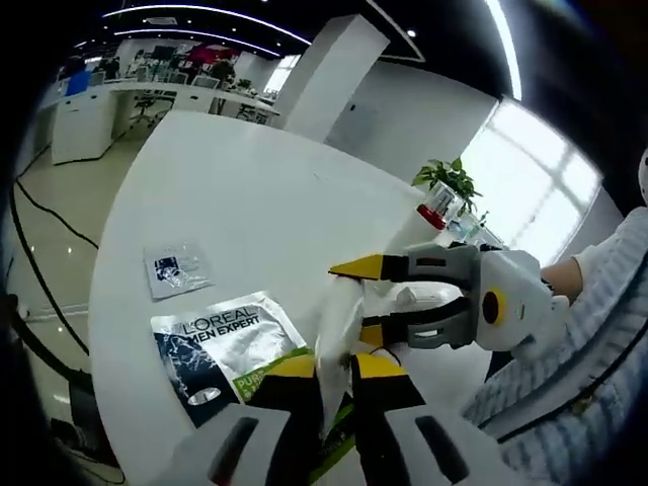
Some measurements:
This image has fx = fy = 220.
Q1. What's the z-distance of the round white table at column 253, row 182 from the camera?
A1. ~13.8in

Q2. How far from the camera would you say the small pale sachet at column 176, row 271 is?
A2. ~6.2in

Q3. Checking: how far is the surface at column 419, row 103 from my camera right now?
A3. ~87.1in

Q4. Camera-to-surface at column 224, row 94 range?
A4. ~60.3in

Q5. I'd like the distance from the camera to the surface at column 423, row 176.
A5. ~45.5in

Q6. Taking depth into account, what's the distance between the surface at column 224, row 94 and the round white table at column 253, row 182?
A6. ~86.3in

